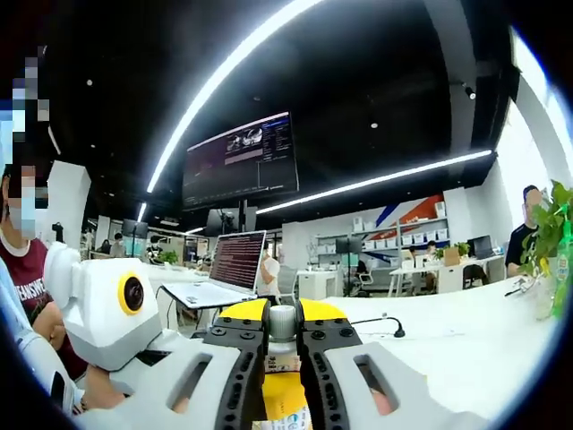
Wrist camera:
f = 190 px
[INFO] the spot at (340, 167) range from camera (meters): 3.66
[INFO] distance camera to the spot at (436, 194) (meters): 3.85
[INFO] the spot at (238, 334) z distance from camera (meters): 0.06
